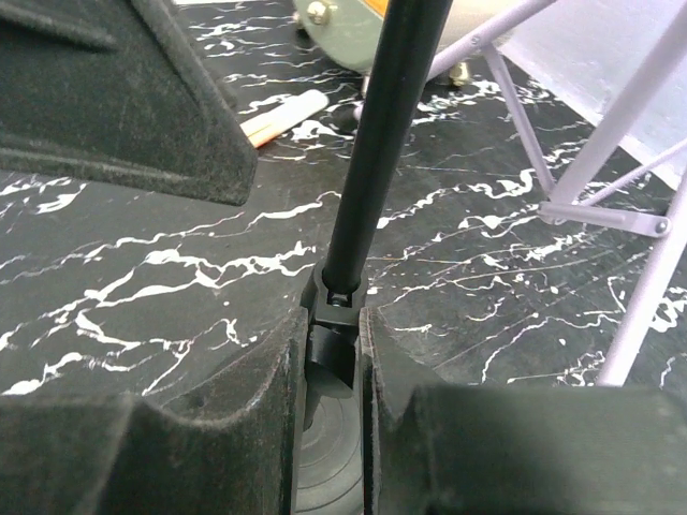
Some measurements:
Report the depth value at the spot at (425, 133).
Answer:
Somewhere near 18.7 in.
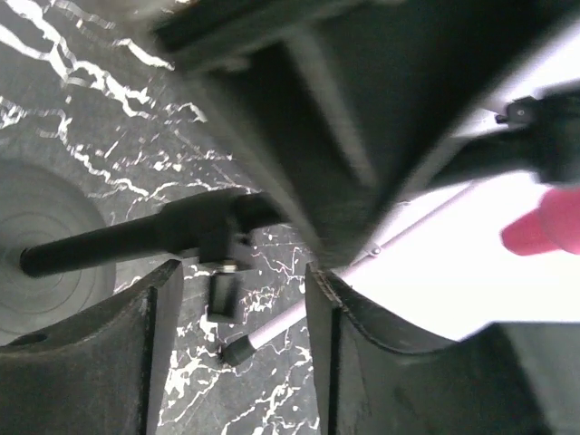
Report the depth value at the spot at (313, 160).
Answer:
Somewhere near 3.8 in.
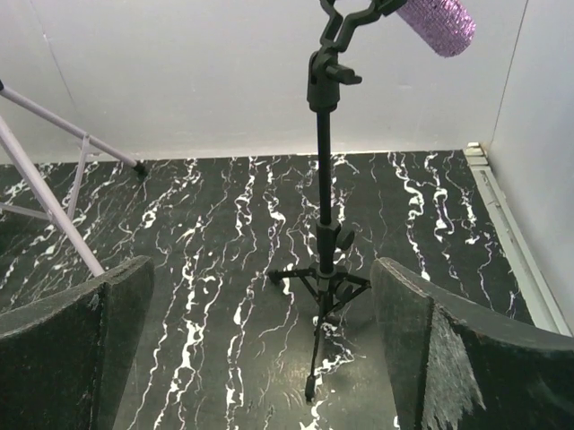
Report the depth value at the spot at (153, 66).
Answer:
Somewhere near 27.1 in.
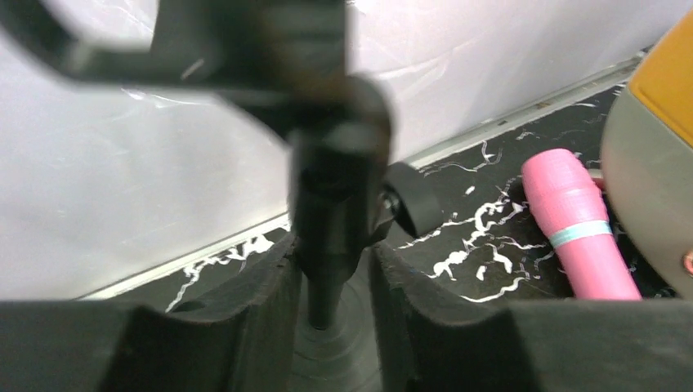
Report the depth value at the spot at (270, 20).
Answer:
Somewhere near 2.5 in.
